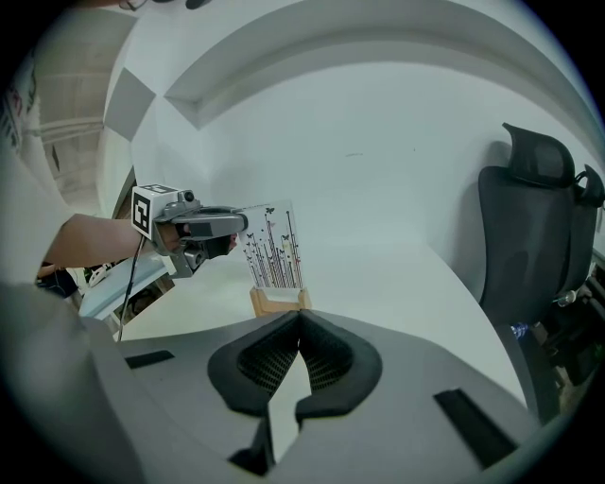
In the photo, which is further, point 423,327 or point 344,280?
point 344,280

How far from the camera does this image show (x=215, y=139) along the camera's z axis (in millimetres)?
439

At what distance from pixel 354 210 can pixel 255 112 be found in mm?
457

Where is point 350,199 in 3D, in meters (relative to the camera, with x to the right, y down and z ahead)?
(0.141, -0.117, 0.402)

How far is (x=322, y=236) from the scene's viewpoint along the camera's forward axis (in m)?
0.47

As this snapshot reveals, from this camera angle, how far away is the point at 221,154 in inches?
18.01

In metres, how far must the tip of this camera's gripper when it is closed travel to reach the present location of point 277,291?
0.13

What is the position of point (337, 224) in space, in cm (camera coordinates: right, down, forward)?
(11.2, -4.8, 44.0)

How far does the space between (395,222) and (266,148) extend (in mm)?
466

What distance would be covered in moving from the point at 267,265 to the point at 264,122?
1.483 ft

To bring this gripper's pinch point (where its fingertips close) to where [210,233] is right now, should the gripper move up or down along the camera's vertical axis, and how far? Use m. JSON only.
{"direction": "up", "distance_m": 0.060}

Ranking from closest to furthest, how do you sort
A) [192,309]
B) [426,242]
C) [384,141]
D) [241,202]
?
[192,309]
[384,141]
[426,242]
[241,202]

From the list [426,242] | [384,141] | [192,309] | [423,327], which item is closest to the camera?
[423,327]

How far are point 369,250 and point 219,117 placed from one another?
716 millimetres

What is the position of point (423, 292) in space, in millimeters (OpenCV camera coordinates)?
(240, 105, 225)

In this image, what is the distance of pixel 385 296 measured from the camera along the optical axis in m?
0.25

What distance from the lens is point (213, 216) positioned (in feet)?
0.55

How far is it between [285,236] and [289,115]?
1.320 ft

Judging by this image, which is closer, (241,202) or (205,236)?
(205,236)

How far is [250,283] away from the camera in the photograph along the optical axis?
1.186 feet

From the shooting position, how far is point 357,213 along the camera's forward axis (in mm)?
409

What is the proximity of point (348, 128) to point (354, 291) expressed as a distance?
418 millimetres

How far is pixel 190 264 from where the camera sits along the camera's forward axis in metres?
0.19

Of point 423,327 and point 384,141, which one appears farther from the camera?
point 384,141

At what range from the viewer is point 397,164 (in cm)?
32.5

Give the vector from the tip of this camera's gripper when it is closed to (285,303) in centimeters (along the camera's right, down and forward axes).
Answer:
(-2.3, 5.6, 12.3)

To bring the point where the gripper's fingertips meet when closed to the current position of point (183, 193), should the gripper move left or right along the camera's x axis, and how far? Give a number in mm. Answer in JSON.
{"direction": "left", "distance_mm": 183}
